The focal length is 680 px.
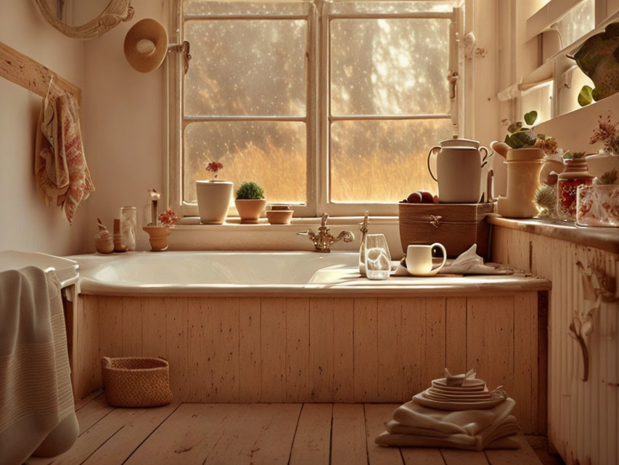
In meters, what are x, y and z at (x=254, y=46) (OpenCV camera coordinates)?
(-0.31, -1.05, 3.88)

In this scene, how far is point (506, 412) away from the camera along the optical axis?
202cm

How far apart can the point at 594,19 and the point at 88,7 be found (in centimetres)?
260

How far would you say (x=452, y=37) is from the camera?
384cm

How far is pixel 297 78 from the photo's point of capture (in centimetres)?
388

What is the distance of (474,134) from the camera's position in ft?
12.4

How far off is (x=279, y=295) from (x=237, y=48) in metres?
1.95

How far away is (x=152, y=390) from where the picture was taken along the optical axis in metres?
2.42

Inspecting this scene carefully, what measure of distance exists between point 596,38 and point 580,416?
1357mm

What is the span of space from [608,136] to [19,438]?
1.83m

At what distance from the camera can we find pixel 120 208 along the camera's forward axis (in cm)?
362

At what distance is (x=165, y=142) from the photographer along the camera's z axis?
12.6 feet

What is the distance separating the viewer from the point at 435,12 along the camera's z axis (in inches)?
151

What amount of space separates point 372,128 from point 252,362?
1839mm

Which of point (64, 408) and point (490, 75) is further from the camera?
point (490, 75)

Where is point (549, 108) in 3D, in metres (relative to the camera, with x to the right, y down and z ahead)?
(1.13, -0.58, 3.22)

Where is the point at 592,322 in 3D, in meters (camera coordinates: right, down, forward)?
(0.70, 0.22, 1.68)

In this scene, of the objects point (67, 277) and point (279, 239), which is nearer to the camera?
point (67, 277)

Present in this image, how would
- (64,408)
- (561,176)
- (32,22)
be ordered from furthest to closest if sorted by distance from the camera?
(32,22), (561,176), (64,408)

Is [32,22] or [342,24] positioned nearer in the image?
[32,22]

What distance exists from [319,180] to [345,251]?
1.46 feet

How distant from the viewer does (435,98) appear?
3.86m

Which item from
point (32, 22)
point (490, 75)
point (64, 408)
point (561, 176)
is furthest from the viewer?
point (490, 75)
